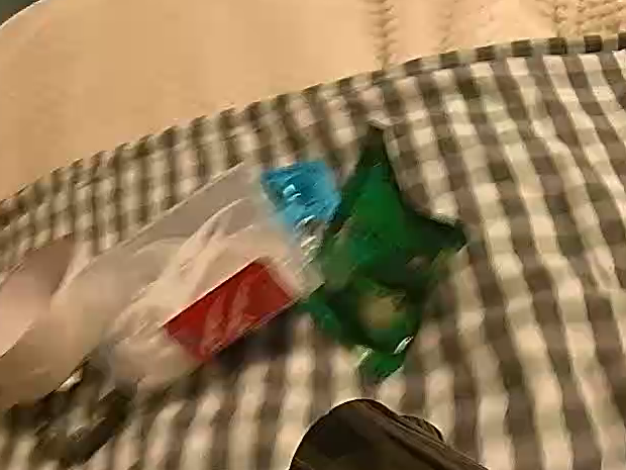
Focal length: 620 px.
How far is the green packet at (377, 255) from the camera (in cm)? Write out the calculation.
True size ≈ 4.6 cm
Opposite edges: (326, 232), (437, 282)
Apparent size = √((437 − 326)² + (282 − 232)²) = 122 px
Depth = focal length × true size / apparent size = 620 × 4.6 / 122 = 23.4 cm
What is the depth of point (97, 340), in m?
0.248
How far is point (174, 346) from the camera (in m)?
0.229
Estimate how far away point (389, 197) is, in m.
0.220
